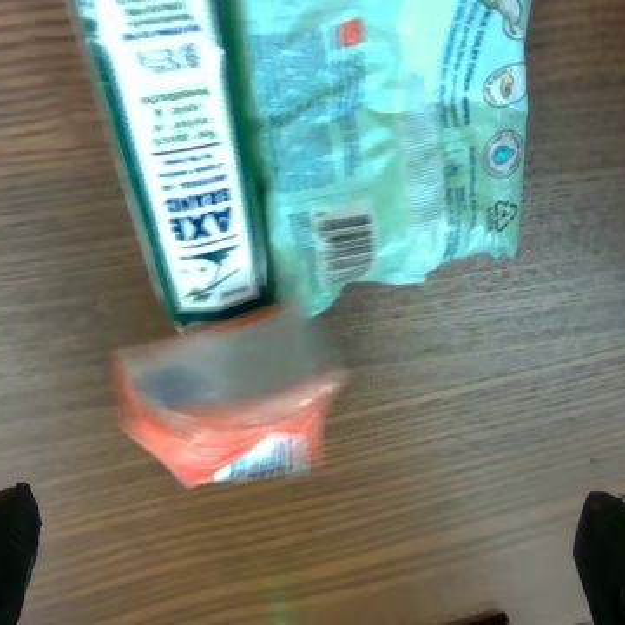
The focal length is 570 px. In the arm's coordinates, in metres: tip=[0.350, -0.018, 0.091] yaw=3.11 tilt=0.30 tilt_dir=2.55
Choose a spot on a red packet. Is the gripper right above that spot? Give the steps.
Red packet: pixel (230, 389)
Going straight down, the gripper lands at: (240, 297)
Offset right in the picture: about -0.006 m
Offset up in the picture: about -0.016 m
Picture right, in the arm's axes = (cos(yaw), sin(yaw)) = (cos(3.11), sin(3.11)) = (-1.000, 0.032)
Picture up, in the arm's axes = (-sin(yaw), cos(yaw)) = (-0.032, -1.000)
Move = offset right * picture right + offset up * picture up = -0.006 * (-1.000, 0.032) + (-0.016) * (-0.032, -1.000) = (0.007, 0.016) m
Goal = tip + move = (0.350, -0.018) + (0.007, 0.016) = (0.357, -0.002) m
Length of the move = sqrt(0.007^2 + 0.016^2) = 0.017 m
Lined up (within 0.02 m)? 0.017 < 0.02, so yes
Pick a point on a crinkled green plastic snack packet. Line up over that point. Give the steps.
Crinkled green plastic snack packet: pixel (388, 94)
Going straight down, the gripper lands at: (240, 297)
Offset right in the picture: about 0.038 m
Offset up in the picture: about 0.050 m
Picture right, in the arm's axes = (cos(yaw), sin(yaw)) = (cos(3.11), sin(3.11)) = (-1.000, 0.032)
Picture up, in the arm's axes = (-sin(yaw), cos(yaw)) = (-0.032, -1.000)
Move = offset right * picture right + offset up * picture up = 0.038 * (-1.000, 0.032) + 0.050 * (-0.032, -1.000) = (-0.040, -0.049) m
Goal = tip + move = (0.350, -0.018) + (-0.040, -0.049) = (0.310, -0.067) m
Length of the move = sqrt((-0.040)^2 + (-0.049)^2) = 0.063 m
Lined up to begin with (within 0.02 m)? 0.063 >= 0.02, so no
